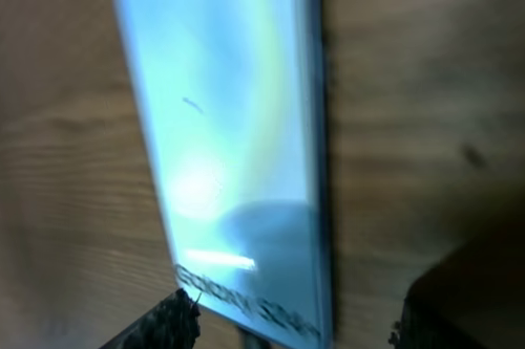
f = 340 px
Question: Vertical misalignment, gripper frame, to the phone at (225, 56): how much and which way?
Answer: up by 65 mm

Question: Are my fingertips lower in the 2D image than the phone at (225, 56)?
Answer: yes

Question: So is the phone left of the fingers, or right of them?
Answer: left

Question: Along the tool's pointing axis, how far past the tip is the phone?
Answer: 28 mm

